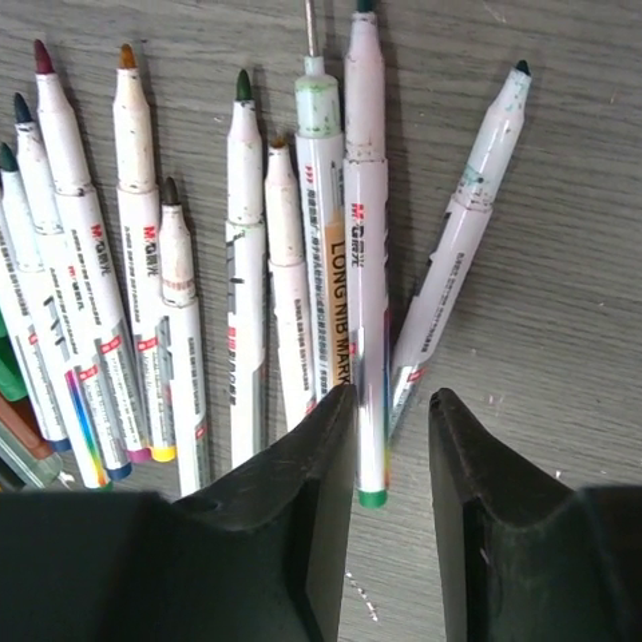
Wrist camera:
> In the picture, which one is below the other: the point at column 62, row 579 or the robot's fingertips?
the point at column 62, row 579
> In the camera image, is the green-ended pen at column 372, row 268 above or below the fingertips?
above
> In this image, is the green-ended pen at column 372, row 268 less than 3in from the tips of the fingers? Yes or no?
yes
